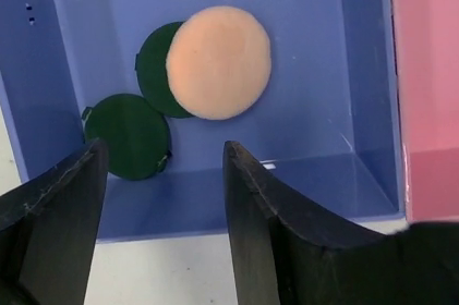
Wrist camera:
<question>From the camera's view, would pushing the peach round puff on its left side make it slide toward the dark green disc?</question>
<answer>No</answer>
<question>When passing the peach round puff over to the dark green disc, does the object travel leftward in the photo?</question>
<answer>Yes</answer>
